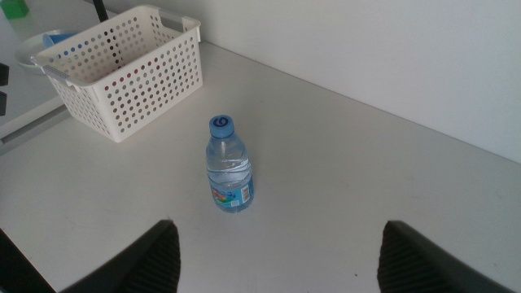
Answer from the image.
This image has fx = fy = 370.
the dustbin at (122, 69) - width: 295 millimetres
